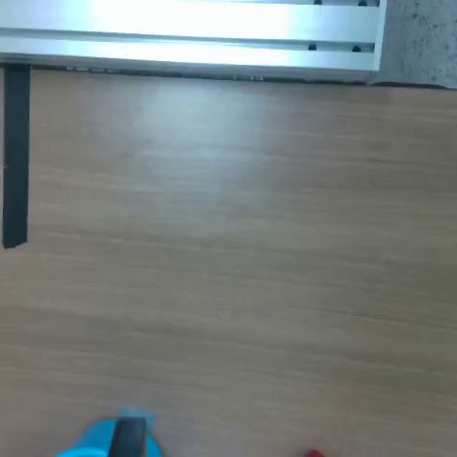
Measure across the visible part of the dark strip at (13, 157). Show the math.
Actual span ≈ 2.3 cm
Edge pixels: (4, 157), (28, 157)
Span in the image = 28 - 4 = 24 px
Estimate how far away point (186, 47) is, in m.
0.415
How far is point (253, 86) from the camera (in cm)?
47.0
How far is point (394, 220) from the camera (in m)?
0.464
